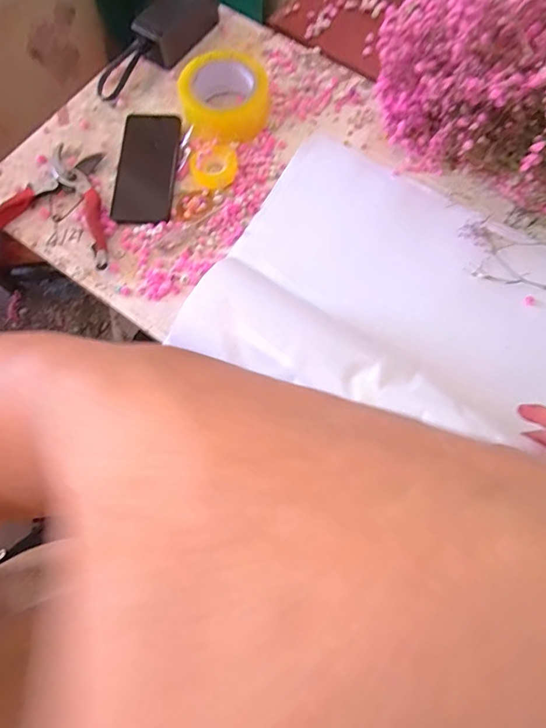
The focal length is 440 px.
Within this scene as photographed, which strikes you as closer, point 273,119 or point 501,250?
point 501,250

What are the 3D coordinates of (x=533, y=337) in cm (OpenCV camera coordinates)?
(29.8, -3.0, 50.0)

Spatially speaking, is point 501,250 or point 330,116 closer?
point 501,250

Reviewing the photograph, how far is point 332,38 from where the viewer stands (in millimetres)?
663

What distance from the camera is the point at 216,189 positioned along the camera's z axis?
0.56 meters

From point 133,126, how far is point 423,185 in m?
0.39

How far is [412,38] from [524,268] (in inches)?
11.70

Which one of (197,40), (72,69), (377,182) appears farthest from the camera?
(72,69)

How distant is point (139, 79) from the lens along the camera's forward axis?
2.069ft

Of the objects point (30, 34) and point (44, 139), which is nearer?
point (44, 139)

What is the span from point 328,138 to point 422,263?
22.2 cm

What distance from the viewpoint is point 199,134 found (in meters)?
0.58

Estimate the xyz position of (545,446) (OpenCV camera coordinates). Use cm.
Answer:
(24.3, 7.4, 39.1)

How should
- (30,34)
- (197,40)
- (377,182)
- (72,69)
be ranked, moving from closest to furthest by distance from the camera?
(377,182) → (197,40) → (30,34) → (72,69)

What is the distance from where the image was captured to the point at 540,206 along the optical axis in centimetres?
55.2

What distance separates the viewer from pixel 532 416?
15.24 inches

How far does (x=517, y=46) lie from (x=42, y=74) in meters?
0.94

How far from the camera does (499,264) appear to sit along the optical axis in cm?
51.6

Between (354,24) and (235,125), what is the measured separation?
0.29m

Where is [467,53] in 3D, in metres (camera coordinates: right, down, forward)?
(0.214, -0.341, 0.481)

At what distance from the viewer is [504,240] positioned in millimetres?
521

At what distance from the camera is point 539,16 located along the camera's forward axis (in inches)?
18.90

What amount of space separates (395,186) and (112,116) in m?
0.40
